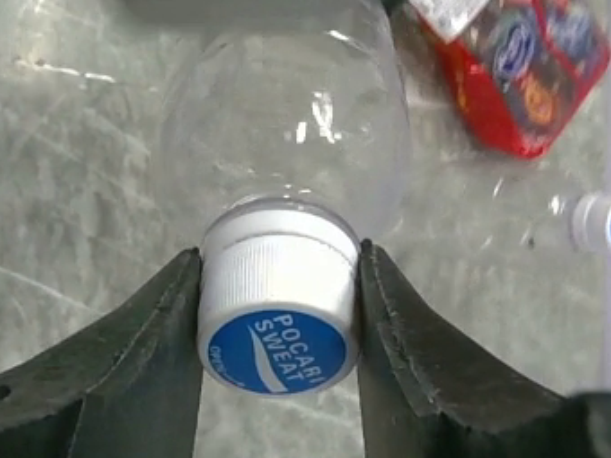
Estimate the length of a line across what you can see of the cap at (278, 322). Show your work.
True span: about 3.6 cm
Endpoints: (278, 205), (278, 396)
Span in pixels = 396 - 205 = 191 px
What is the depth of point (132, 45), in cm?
45.4
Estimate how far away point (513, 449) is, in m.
0.04
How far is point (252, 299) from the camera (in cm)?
12.0
